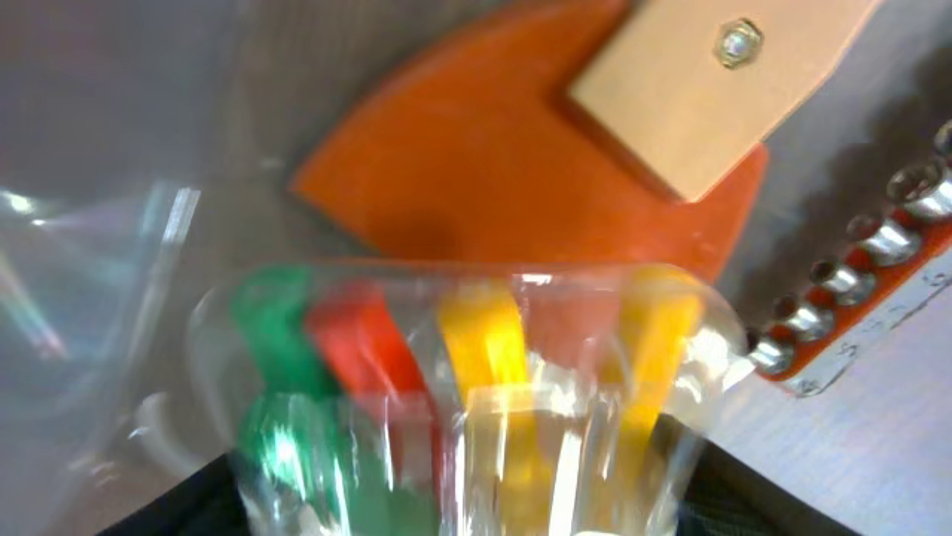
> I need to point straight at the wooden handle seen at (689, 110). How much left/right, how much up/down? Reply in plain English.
It needs 0.039 m right and 0.060 m up.
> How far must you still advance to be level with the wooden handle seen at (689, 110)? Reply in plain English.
0.020 m forward.
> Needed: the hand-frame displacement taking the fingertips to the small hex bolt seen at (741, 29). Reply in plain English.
I'd say 0.046 m right, 0.073 m up and 0.020 m forward.
